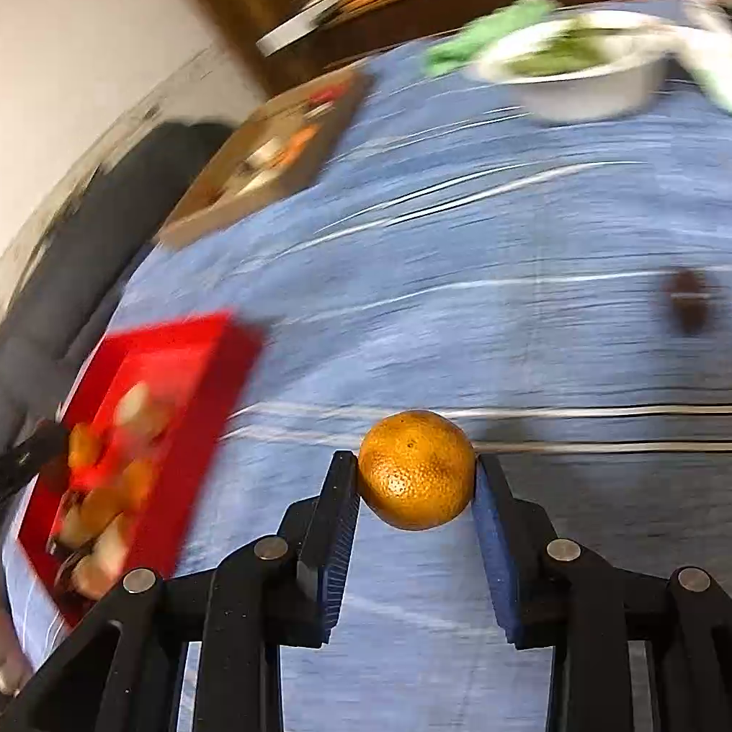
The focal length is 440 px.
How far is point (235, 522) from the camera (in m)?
0.207
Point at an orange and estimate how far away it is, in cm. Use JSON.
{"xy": [416, 470], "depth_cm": 10.7}
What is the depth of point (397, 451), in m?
0.111
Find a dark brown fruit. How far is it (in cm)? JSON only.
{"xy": [689, 301], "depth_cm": 14.3}
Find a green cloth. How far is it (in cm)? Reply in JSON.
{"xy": [490, 29], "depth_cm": 41.1}
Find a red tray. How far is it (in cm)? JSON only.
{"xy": [202, 372], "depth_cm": 24.0}
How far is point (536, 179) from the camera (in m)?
0.246
